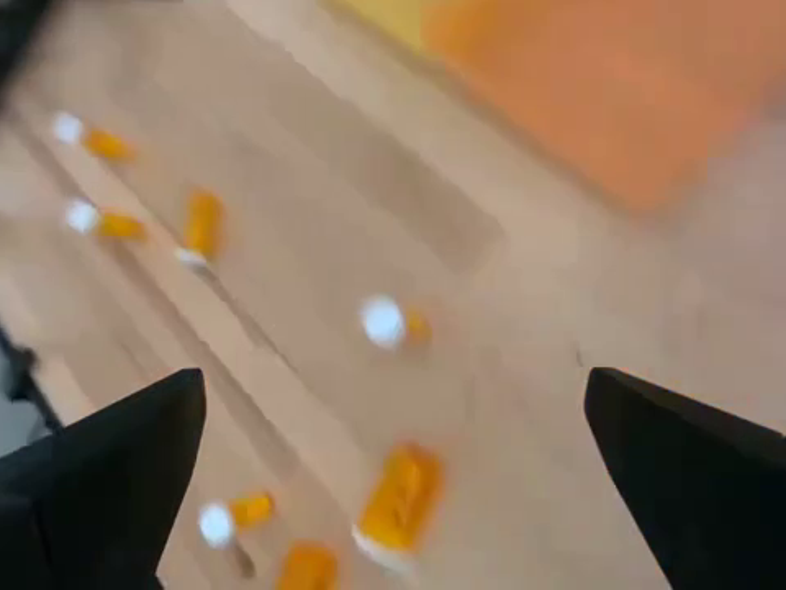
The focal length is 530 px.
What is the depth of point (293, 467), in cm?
41.9
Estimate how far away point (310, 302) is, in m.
0.42
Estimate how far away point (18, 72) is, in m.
0.61
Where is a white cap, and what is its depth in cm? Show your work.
Position in the image: (215, 517)
Edges: (217, 503), (217, 548)
Size in pixels = 548 − 503 = 45 px
True size ≈ 3.0 cm
Depth = focal length × true size ÷ size in pixels = 530 × 3.0 ÷ 45 = 35.3 cm
